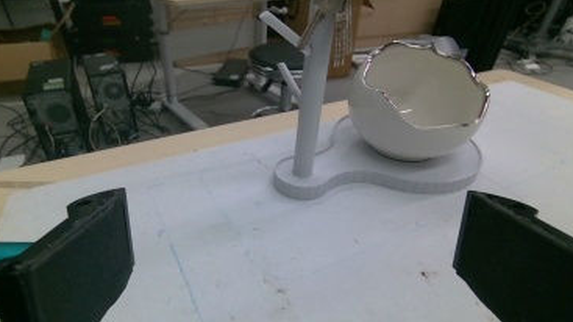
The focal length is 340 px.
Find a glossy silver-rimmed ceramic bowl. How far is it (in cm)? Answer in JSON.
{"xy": [419, 97], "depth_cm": 39.7}
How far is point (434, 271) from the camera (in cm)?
26.9
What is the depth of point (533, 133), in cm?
45.6
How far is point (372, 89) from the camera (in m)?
0.33
